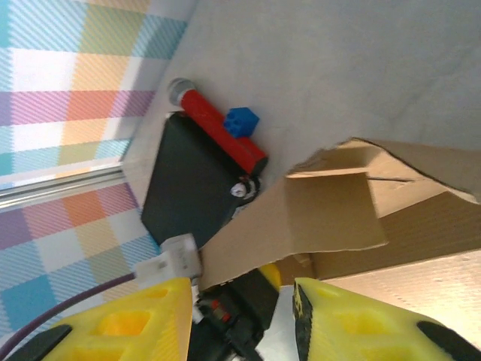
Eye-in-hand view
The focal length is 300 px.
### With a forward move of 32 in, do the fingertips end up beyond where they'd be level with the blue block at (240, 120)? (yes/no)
Yes

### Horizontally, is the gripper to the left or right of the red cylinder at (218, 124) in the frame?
Right

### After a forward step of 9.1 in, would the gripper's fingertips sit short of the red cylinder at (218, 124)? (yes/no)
Yes

